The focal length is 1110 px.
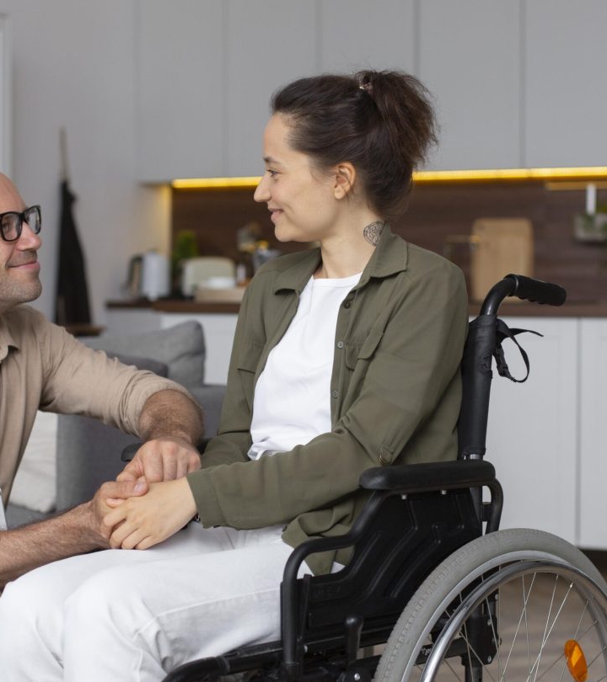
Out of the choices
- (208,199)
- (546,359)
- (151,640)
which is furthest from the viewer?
(208,199)

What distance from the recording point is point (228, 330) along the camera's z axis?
446cm

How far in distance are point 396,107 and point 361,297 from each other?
317mm

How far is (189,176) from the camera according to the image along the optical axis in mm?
5585

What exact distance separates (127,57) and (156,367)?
3.22 metres

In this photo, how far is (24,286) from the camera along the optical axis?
5.83ft

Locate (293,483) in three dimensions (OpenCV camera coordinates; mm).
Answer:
(-14, 201, 1560)

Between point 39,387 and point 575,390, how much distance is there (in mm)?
2453

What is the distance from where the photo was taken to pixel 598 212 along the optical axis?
5042mm

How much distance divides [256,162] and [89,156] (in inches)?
32.5

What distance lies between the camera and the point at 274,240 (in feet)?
19.5

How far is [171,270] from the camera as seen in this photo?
5768 mm

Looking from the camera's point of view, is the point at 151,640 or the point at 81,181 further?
the point at 81,181

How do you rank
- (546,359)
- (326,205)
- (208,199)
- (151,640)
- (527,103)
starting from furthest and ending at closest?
(208,199) > (527,103) > (546,359) > (326,205) > (151,640)

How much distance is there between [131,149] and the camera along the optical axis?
5.69 meters

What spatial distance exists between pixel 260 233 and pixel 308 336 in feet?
13.5

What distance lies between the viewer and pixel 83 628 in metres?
1.35

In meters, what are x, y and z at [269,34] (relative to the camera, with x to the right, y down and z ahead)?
(-0.16, -1.47, 5.34)

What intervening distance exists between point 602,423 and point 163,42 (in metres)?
3.01

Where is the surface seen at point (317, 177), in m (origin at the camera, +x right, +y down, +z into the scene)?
(0.02, -0.26, 1.75)

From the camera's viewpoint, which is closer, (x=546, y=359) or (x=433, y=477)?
(x=433, y=477)

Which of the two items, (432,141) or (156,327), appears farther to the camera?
(156,327)

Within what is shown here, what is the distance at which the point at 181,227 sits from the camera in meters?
6.03
